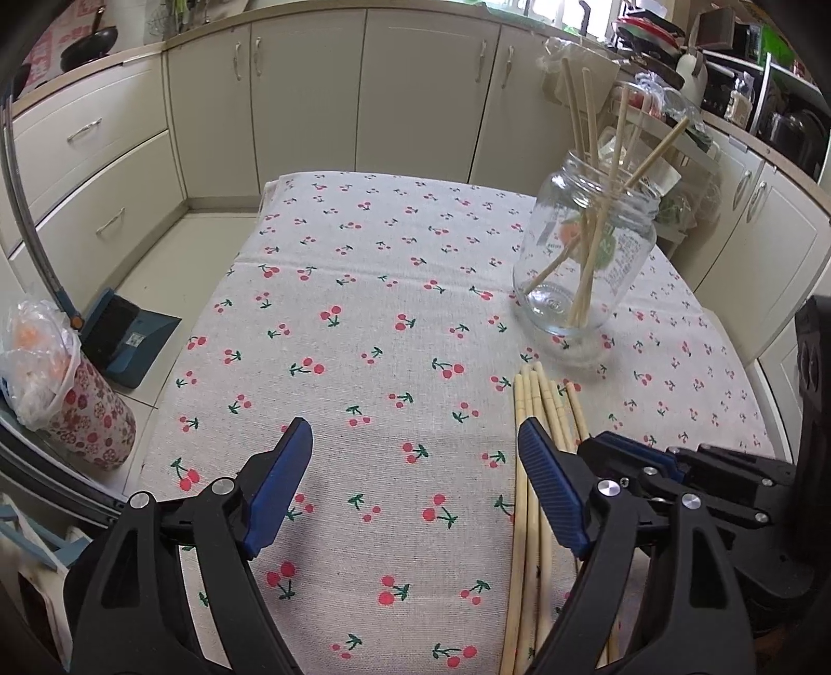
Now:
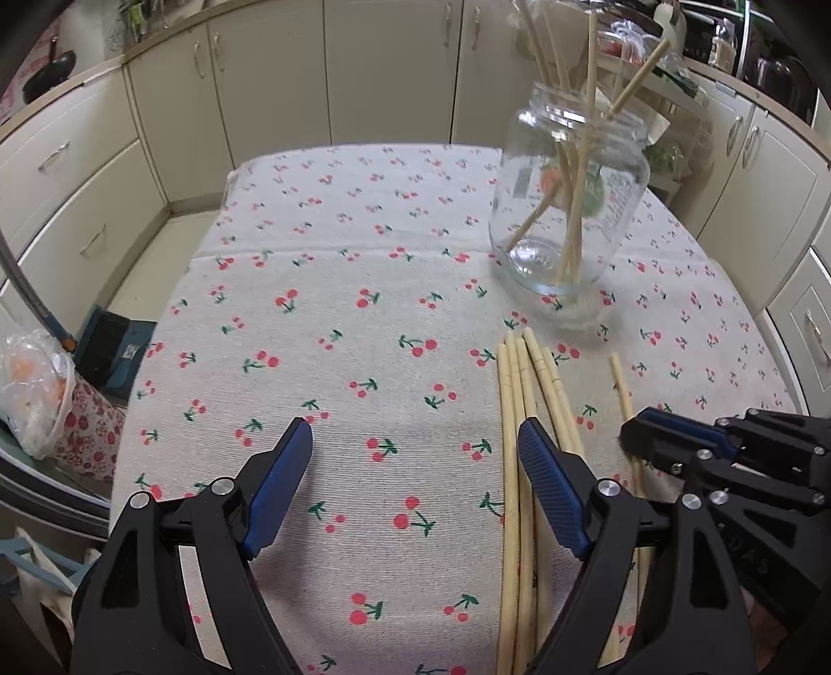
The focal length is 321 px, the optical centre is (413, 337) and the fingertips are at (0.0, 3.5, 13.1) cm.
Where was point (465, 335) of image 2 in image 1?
[487, 363]
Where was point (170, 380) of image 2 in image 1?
[213, 374]
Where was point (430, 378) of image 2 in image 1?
[458, 397]
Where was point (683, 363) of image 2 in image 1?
[670, 403]
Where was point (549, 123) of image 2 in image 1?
[576, 188]
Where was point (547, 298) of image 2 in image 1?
[557, 338]
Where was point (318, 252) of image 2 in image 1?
[359, 274]
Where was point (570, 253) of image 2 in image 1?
[580, 301]
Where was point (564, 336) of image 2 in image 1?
[569, 371]
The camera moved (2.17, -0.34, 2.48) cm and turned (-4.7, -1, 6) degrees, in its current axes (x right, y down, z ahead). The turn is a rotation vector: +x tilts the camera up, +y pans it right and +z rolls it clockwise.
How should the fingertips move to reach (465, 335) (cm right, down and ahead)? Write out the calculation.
Same point in image 1: (487, 363)
Lens distortion: small
With the camera's turn undone = (487, 363) rotated by (4.7, 1, -6) degrees = (494, 329)
Shift in x = 494 − 465 = 29 px
Pixels from centre = 494 − 413 = 81 px
Depth = (focal length × move right − pixels from centre × move ahead) / shift = (321 × 2.17 − 81 × 2.48) / 29 = (696.57 − 200.88) / 29 = 495.69 / 29 = 17.1 cm
Right of the camera = (x − centre x) × depth / focal length = (465 − 413) × 17.1 / 321 = 2.8 cm
Down from the camera = (y − centre y) × depth / focal length = (335 − 337) × 17.1 / 321 = -0.1 cm
Offset = (right, down, depth) − fingertips = (2.8, -0.1, 17.1) − (0.0, 3.5, 13.1) = (2.8, -3.6, 4.0) cm
Between the fingers? no
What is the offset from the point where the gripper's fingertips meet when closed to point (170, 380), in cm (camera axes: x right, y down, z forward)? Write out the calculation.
Same point in image 1: (213, 374)
Lens distortion: too large to triangulate
Estimated depth ≈ 13.4 cm
Right of the camera ≈ -13.0 cm
Down from the camera ≈ 2.3 cm
Offset = (right, down, depth) − fingertips = (-13.0, 2.3, 13.4) − (0.0, 3.5, 13.1) = (-13.0, -1.2, 0.3) cm
Between the fingers? no
